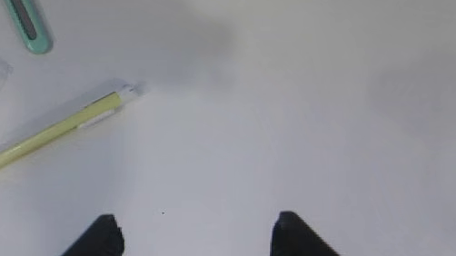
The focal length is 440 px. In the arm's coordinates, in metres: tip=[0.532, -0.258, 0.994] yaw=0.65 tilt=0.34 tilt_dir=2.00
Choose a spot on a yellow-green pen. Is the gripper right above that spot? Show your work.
Yellow-green pen: pixel (102, 108)
Spot straight below the gripper: (167, 141)
Error right in the image: about -0.045 m
Error up in the image: about 0.025 m
Image right, in the arm's axes = (cos(yaw), sin(yaw)) = (cos(0.65), sin(0.65)) = (0.796, 0.605)
Image up, in the arm's axes = (-sin(yaw), cos(yaw)) = (-0.605, 0.796)
Move = error right * image right + error up * image up = -0.045 * (0.796, 0.605) + 0.025 * (-0.605, 0.796) = (-0.051, -0.007) m
Goal = tip + move = (0.532, -0.258) + (-0.051, -0.007) = (0.481, -0.265) m
Distance to move = sqrt((-0.051)^2 + (-0.007)^2) = 0.051 m
Lined up (within 0.02 m)? 0.051 >= 0.02, so no
